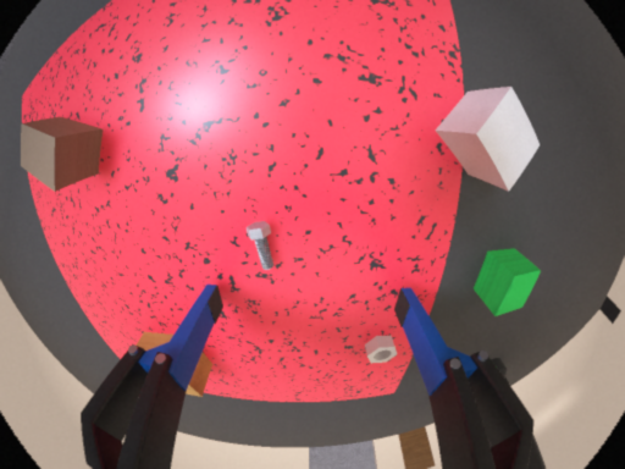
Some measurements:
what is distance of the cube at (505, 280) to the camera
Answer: Looks like 0.089 m.
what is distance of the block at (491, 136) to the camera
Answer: Looks like 0.054 m.
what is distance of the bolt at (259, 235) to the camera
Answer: Looks like 0.091 m.
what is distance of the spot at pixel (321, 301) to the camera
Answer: Looks like 0.120 m.
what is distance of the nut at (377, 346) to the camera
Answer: Looks like 0.127 m.
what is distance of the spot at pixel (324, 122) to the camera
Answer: Looks like 0.080 m.
